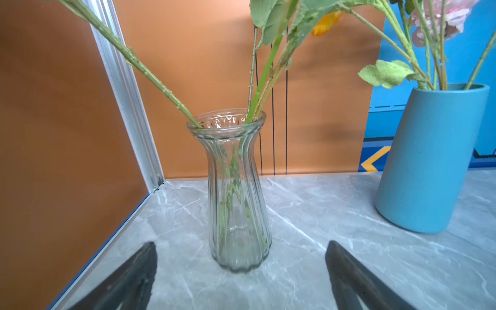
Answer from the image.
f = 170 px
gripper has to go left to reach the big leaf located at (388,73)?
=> Nope
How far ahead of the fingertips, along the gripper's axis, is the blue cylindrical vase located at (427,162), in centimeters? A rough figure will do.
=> 15 centimeters forward.
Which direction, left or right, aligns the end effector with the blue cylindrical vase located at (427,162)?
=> right
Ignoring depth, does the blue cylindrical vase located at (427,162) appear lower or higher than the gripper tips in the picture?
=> Higher.
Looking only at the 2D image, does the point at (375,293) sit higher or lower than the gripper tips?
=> Lower.
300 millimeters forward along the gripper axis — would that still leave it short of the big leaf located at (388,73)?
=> Nope
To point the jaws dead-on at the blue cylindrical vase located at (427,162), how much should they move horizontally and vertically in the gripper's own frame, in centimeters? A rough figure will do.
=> 27 centimeters right, 4 centimeters down.
